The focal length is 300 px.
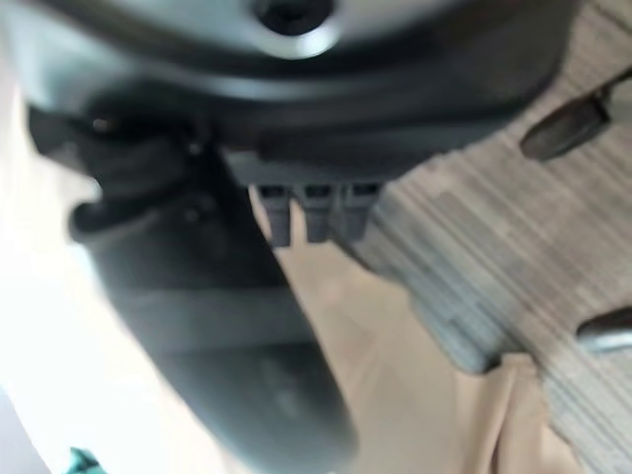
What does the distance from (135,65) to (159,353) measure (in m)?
0.056

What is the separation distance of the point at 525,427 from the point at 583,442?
0.278 metres

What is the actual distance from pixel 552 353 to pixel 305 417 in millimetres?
750

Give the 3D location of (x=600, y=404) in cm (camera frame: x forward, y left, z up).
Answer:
(58.6, -57.5, -31.6)

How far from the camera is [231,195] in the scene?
0.066m

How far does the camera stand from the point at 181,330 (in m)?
0.064

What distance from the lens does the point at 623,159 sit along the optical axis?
0.470 metres

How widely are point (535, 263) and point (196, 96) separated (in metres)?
0.704

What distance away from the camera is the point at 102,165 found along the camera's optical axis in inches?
2.29

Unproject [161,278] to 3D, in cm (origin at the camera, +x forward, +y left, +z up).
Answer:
(6.0, 3.1, -0.6)

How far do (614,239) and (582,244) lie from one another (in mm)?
45

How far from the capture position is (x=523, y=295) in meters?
0.615

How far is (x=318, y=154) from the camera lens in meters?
0.068

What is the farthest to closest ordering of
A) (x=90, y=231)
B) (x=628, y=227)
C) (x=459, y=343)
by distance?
(x=459, y=343) → (x=628, y=227) → (x=90, y=231)

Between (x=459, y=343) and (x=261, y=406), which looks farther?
(x=459, y=343)

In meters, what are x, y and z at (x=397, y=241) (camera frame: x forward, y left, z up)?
(0.749, -0.209, 0.015)

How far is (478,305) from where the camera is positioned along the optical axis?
26.61 inches

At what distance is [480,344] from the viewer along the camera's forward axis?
0.693m

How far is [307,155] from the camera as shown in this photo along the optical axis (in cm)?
6.8

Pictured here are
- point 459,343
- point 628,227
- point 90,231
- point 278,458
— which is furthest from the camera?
point 459,343

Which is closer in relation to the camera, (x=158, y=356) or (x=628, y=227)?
(x=158, y=356)

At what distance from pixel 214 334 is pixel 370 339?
45.0cm

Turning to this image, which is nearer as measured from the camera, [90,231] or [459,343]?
[90,231]
